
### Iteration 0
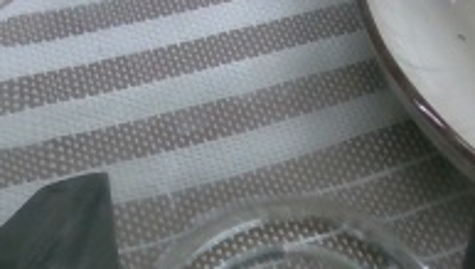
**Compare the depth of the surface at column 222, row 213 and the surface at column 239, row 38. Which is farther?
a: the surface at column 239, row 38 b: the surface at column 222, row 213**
a

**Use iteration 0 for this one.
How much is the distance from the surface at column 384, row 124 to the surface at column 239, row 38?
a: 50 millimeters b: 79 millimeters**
a

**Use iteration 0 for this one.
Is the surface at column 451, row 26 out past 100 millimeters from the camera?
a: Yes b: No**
a


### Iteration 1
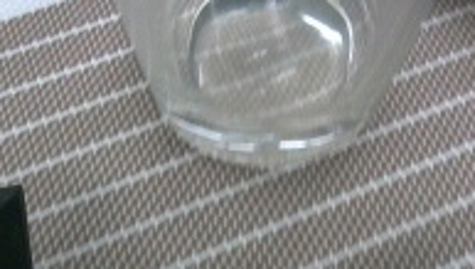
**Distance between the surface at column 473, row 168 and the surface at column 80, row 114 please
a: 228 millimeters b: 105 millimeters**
b

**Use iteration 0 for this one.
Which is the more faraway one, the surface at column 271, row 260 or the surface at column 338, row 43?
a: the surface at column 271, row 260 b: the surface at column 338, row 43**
b

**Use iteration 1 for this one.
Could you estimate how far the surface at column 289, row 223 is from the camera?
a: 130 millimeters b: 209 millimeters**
a

